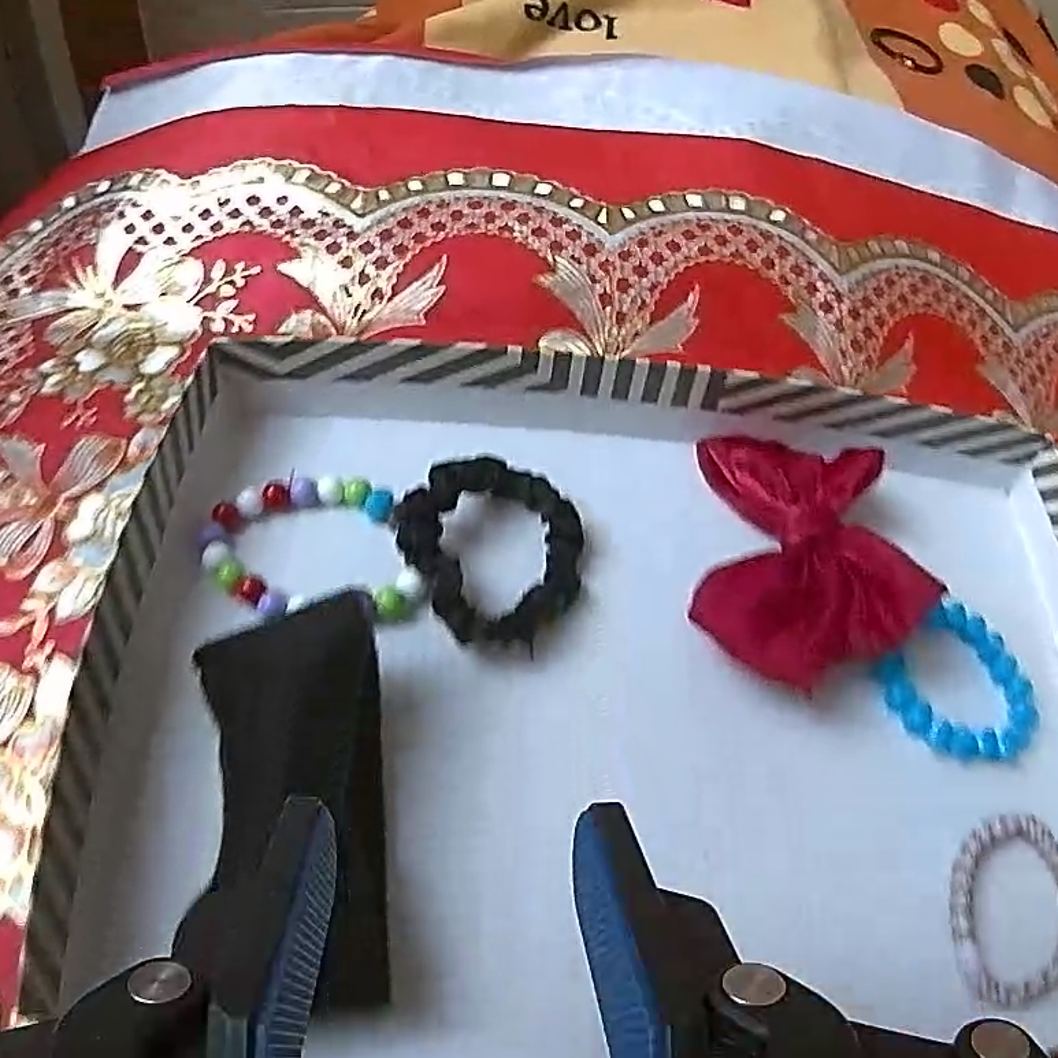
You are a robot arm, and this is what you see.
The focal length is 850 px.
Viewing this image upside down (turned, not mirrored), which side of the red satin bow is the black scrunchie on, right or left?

right

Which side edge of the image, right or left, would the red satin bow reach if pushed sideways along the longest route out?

left

